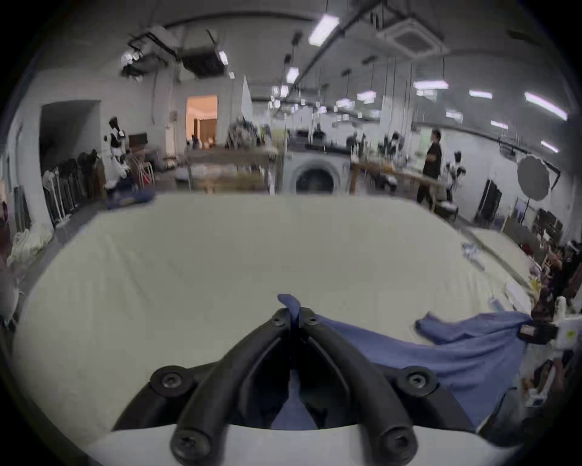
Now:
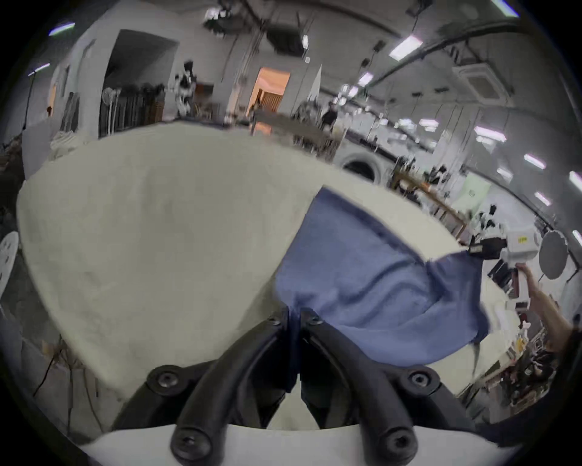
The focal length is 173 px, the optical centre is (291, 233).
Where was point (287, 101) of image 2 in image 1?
[222, 123]
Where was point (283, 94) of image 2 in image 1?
[217, 116]
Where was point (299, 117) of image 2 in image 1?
[233, 144]
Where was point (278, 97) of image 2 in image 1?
[214, 121]
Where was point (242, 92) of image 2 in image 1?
[177, 129]
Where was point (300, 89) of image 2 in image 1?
[231, 106]
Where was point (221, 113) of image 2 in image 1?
[161, 159]
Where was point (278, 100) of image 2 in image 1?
[214, 124]
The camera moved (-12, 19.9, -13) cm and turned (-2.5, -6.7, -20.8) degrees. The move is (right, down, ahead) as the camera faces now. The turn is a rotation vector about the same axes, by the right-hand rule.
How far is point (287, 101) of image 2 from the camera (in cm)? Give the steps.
In image 1: (222, 123)
Lens distortion: too large to triangulate
Estimated depth ≈ 496.7 cm
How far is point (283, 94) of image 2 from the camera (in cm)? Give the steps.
In image 1: (217, 116)
Lens distortion: too large to triangulate
Estimated depth ≈ 483.4 cm
